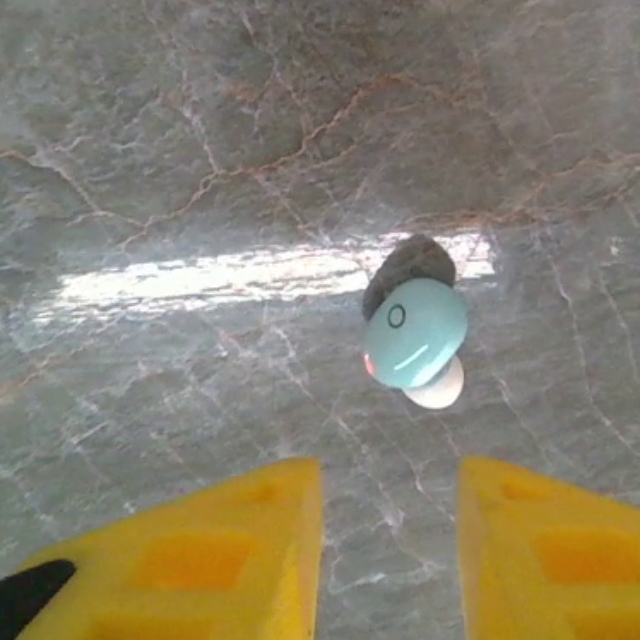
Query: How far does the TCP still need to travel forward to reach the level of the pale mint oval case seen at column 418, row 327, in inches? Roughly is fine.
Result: ~1 in.
